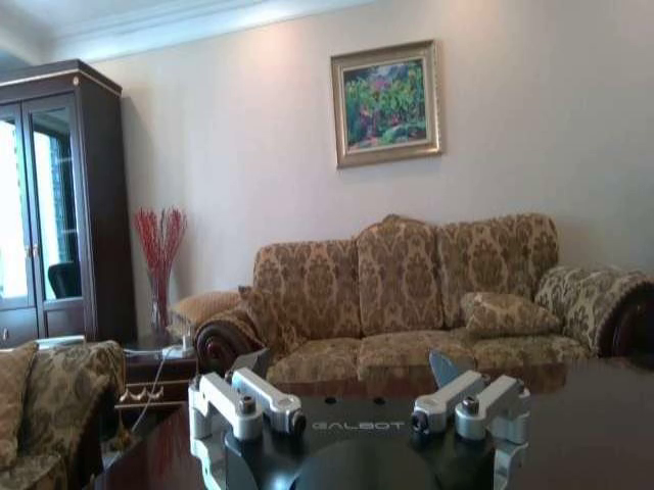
Of the pair the spot at (211, 340) and the spot at (327, 201), the one farther out is the spot at (327, 201).
Measured from the camera, the closer of the spot at (375, 230) and the spot at (236, 308) is the spot at (236, 308).
Seen from the camera, the spot at (554, 146) lies at a depth of 2.3 m.
The 3D distance between the spot at (64, 265) and the spot at (236, 308) comes to 1.5 m.
Of the spot at (64, 265) and the spot at (625, 280), the one with the larger depth is the spot at (64, 265).
